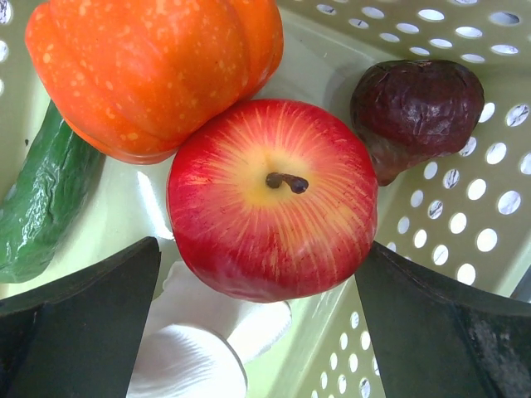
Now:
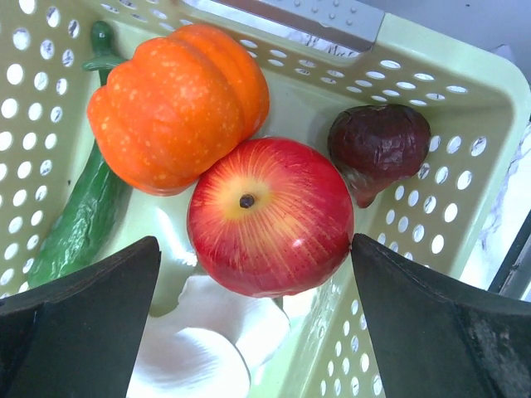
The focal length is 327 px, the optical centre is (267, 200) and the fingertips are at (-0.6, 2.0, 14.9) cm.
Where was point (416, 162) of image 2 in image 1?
[464, 136]
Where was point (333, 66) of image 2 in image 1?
[374, 1]
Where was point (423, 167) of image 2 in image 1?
[469, 142]
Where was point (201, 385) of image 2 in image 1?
[190, 391]
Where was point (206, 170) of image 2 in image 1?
[195, 130]
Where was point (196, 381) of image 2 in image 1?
[184, 386]
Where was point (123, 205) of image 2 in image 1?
[94, 173]
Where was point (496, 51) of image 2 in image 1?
out of view
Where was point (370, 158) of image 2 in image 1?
[409, 128]
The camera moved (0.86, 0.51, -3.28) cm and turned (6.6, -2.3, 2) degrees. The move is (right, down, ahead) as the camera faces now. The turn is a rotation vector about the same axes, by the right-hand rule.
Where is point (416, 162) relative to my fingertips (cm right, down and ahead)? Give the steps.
Match in image 1: (464, 136)
Lens distortion: small
Corrected for the turn = (464, 136) rotated by (-6.6, 2.3, -2) degrees = (477, 166)
Disparity in x = 477 - 416 = 61 px
Pixels from centre = 477 - 267 = 210 px
Depth = (focal length * move right - pixels from centre * move ahead) / disparity = (327 * 0.86 - 210 * (-3.28)) / 61 = (281.22 - (-688.8)) / 61 = 970.02 / 61 = 15.9 cm
Right of the camera = (x - centre x) * depth / focal length = (416 - 267) * 15.9 / 327 = 7.2 cm
Down from the camera = (y - centre y) * depth / focal length = (162 - 200) * 15.9 / 327 = -1.8 cm
From the fingertips = (right, down, depth) - fingertips = (7.2, -1.8, 15.9) - (-0.6, 2.0, 14.9) = (7.8, -3.8, 1.0) cm
Between the fingers? no
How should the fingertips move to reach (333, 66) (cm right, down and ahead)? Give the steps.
Match in image 1: (374, 1)
Lens distortion: small
Corrected for the turn = (374, 1) rotated by (-6.6, 2.3, -2) degrees = (376, 44)
Disparity in x = 376 - 333 = 43 px
Pixels from centre = 376 - 267 = 109 px
Depth = (focal length * move right - pixels from centre * move ahead) / disparity = (327 * 0.86 - 109 * (-3.28)) / 43 = (281.22 - (-357.52)) / 43 = 638.74 / 43 = 14.9 cm
Right of the camera = (x - centre x) * depth / focal length = (333 - 267) * 14.9 / 327 = 3.0 cm
Down from the camera = (y - centre y) * depth / focal length = (66 - 200) * 14.9 / 327 = -6.1 cm
From the fingertips = (right, down, depth) - fingertips = (3.0, -6.1, 14.9) - (-0.6, 2.0, 14.9) = (3.6, -8.1, 0.0) cm
Between the fingers? no
